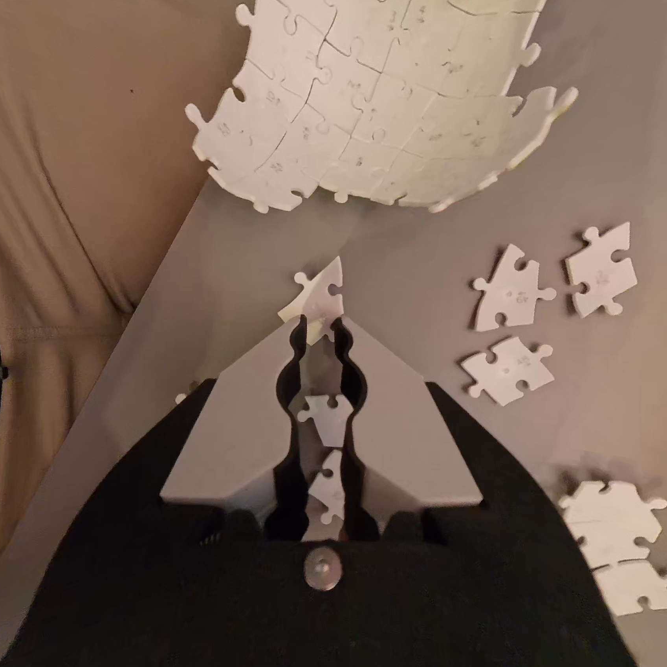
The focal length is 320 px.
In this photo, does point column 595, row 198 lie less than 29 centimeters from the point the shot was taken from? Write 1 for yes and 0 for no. 1
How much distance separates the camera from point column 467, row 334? 15.2 centimeters
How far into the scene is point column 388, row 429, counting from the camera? 7.8 centimeters
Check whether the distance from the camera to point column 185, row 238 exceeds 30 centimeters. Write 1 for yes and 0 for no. 0
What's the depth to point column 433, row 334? 15.3 centimeters
